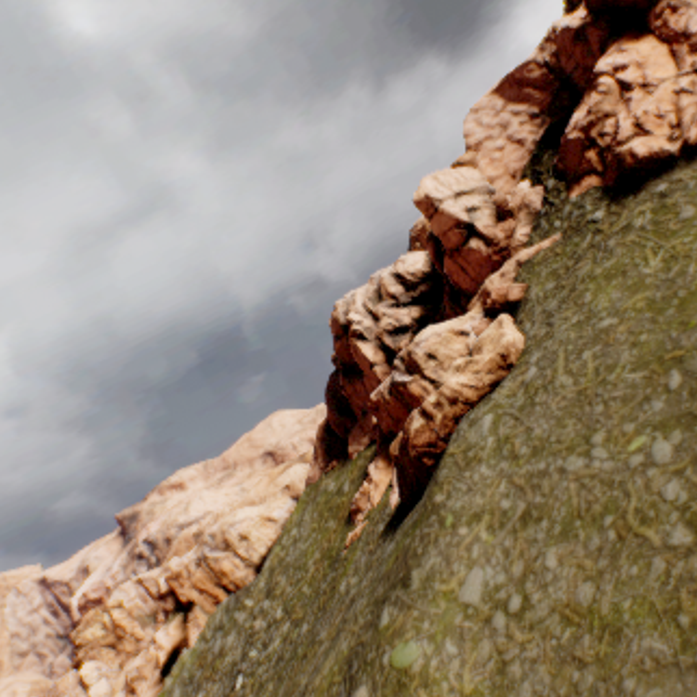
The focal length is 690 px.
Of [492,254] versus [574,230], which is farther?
[492,254]

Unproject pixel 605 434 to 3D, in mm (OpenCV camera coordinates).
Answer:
(10211, 3361, 26757)

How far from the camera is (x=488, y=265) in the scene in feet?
160

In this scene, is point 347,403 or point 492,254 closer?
point 492,254

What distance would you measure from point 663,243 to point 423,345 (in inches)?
715

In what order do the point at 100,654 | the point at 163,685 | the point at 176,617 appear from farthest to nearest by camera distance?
the point at 100,654, the point at 176,617, the point at 163,685

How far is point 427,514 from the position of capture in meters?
32.1

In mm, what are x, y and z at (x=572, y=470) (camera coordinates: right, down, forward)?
(8901, 4798, 26799)

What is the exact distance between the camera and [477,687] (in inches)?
922

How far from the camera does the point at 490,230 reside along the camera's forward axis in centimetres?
4854

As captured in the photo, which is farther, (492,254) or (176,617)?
(176,617)

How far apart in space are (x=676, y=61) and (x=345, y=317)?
3274 centimetres

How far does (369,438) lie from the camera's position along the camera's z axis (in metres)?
58.9

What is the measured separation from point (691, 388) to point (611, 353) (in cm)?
539

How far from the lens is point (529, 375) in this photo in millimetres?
33778

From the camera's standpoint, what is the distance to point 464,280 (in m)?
50.7

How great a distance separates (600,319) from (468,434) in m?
8.47

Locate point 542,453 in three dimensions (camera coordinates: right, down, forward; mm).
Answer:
(8280, 4419, 28862)

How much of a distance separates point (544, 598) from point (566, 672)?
9.51ft

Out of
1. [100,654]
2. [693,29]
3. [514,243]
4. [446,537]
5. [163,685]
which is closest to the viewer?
[446,537]

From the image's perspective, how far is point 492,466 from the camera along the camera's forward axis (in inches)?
1218

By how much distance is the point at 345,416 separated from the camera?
6392 centimetres

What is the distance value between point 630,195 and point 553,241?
5.69 m
